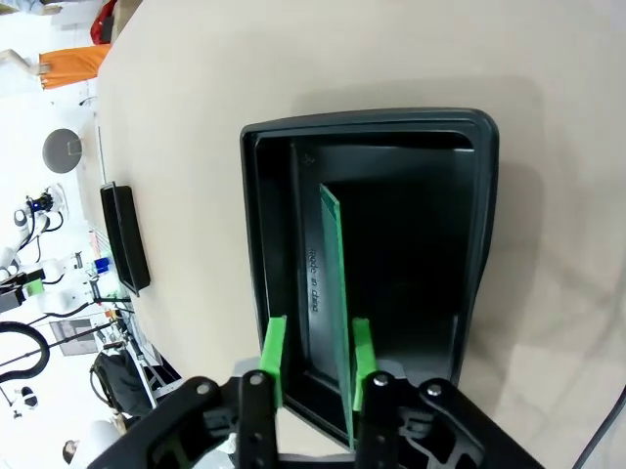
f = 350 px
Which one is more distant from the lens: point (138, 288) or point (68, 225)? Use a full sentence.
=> In terms of distance to the camera, between point (138, 288) and point (68, 225) the larger belongs to point (68, 225).
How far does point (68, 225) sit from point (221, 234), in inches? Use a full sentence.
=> From point (221, 234) to point (68, 225) it is 114.0 inches.
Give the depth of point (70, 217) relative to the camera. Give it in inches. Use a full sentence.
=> The range from the camera to point (70, 217) is 95.8 inches.
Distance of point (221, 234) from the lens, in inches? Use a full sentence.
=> As far as I can tell, point (221, 234) is 11.9 inches from the camera.
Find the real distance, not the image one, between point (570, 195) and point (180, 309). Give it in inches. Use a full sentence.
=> The segment joining point (570, 195) and point (180, 309) has a length of 17.9 inches.
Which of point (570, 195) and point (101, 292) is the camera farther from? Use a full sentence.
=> Ranking point (570, 195) and point (101, 292) by depth, the farther comes out as point (101, 292).
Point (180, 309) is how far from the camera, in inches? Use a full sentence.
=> In camera coordinates, point (180, 309) has a depth of 17.7 inches.
